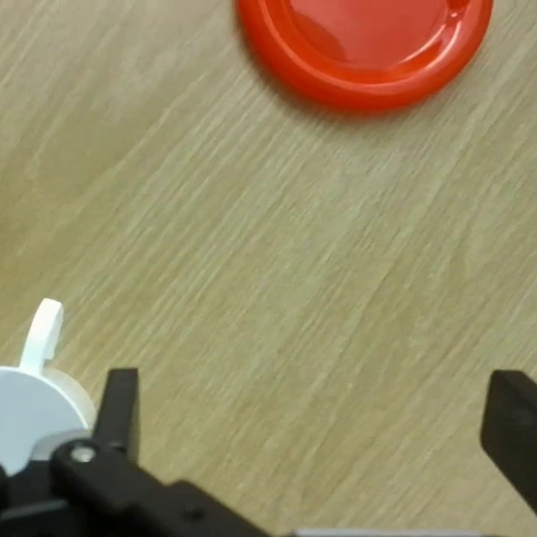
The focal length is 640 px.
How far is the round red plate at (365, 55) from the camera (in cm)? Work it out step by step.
True span ≈ 10.7 cm
Edges: (258, 55), (473, 55)
Span in pixels = 473 − 258 = 215 px
Distance from the camera = focal length × true span ÷ span in pixels = 640 × 10.7 ÷ 215 = 31.9 cm
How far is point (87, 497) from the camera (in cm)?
10.4
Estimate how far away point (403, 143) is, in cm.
32.6
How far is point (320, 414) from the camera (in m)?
0.318
